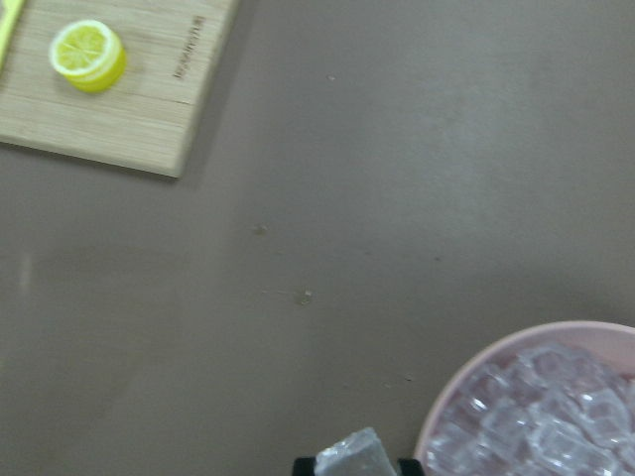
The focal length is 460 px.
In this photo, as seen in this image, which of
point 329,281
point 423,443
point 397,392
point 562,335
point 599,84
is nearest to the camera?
point 423,443

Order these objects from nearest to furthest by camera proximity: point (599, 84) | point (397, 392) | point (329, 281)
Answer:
point (397, 392), point (329, 281), point (599, 84)

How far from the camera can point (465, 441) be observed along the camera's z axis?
271 mm

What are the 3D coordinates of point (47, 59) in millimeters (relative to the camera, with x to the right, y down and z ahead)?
(-258, -169, 435)

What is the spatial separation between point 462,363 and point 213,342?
0.191 meters

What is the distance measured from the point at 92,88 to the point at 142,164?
89 mm

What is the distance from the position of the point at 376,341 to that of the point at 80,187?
29.2cm

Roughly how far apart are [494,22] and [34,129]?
43.1 centimetres

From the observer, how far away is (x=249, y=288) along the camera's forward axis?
37.2cm

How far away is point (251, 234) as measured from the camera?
384mm

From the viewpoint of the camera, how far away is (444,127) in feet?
1.297

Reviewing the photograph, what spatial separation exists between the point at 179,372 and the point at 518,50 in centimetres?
40.0

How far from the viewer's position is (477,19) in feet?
1.385

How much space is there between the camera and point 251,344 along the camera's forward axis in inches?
14.13

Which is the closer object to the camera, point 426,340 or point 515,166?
point 426,340

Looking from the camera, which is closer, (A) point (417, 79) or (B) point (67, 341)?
(B) point (67, 341)

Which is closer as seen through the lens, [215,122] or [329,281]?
[329,281]

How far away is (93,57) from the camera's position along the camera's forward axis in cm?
40.5

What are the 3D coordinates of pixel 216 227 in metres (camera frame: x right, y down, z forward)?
(-0.086, -0.008, 0.389)

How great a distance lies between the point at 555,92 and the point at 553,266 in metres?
0.154

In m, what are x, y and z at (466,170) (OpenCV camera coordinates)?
(0.124, -0.055, 0.383)

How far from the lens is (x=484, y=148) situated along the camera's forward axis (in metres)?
0.387

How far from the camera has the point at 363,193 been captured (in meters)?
0.385
